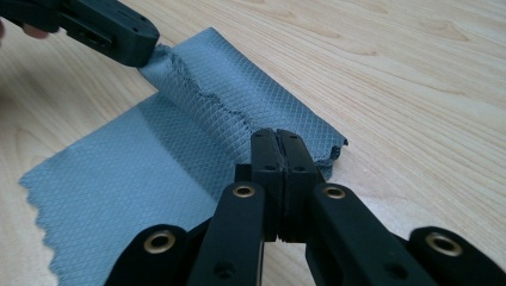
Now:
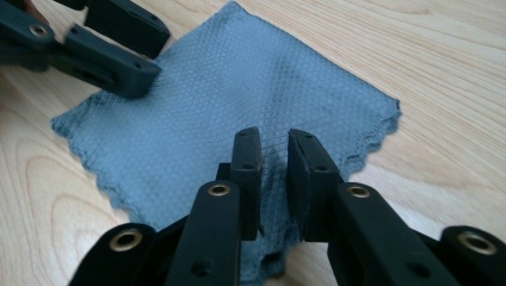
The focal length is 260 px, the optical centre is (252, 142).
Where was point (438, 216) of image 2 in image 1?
hidden
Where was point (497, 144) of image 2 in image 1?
[414, 164]
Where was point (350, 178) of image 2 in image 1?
hidden
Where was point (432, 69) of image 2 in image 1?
[373, 102]
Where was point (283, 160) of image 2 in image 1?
hidden
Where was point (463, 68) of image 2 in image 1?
[397, 102]
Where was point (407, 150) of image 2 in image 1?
[346, 169]
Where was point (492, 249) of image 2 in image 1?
on the gripper
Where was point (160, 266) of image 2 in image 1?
on the gripper
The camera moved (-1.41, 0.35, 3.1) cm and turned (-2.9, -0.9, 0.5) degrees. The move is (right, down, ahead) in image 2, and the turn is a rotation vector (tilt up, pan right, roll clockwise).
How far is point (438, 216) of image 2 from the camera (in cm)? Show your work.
In image 1: hidden, so can't triangulate
Depth ≈ 10.1 cm
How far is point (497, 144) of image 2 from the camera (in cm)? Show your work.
In image 1: (414, 164)
Lens distortion: small
With the camera's turn undone = (414, 164) rotated by (2.9, 0.9, -0.5) degrees = (419, 150)
Shift in x = 419 − 497 = -78 px
Pixels from centre = 419 − 252 = 167 px
Depth = (focal length × move right − pixels from centre × move ahead) ÷ shift = (260 × (-1.41) − 167 × 3.1) ÷ (-78) = (-366.6 − 517.7) ÷ (-78) = -884.3 ÷ (-78) = 11.3 cm
